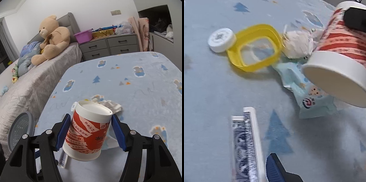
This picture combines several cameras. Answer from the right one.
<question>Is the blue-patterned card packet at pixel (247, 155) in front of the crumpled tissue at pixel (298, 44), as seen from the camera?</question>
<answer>Yep</answer>
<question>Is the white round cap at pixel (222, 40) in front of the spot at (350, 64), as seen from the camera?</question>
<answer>Nope</answer>
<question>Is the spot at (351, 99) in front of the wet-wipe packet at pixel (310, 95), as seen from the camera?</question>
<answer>Yep</answer>
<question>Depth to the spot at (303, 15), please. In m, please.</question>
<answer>The camera is 0.448 metres from the spot at (303, 15).</answer>
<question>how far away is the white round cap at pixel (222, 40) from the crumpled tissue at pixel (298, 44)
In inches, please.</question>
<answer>Estimated: 4.0 inches.</answer>
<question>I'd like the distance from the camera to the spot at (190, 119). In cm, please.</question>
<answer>Maybe 16.4 centimetres.</answer>
